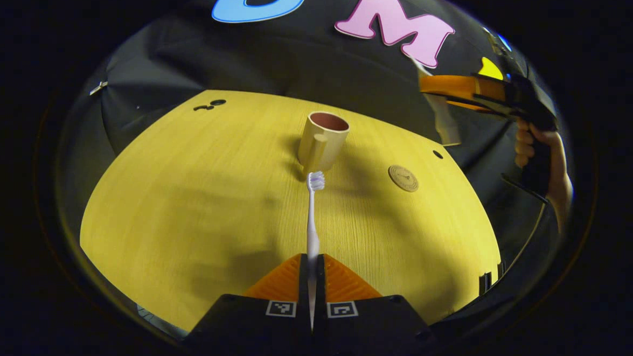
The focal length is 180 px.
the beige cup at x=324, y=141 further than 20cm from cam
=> yep
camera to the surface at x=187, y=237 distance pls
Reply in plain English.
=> The surface at x=187, y=237 sits about 17cm away.
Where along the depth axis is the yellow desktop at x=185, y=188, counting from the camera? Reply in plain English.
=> The depth is 22cm.
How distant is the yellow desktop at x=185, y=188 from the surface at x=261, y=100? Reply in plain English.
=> Approximately 42cm.
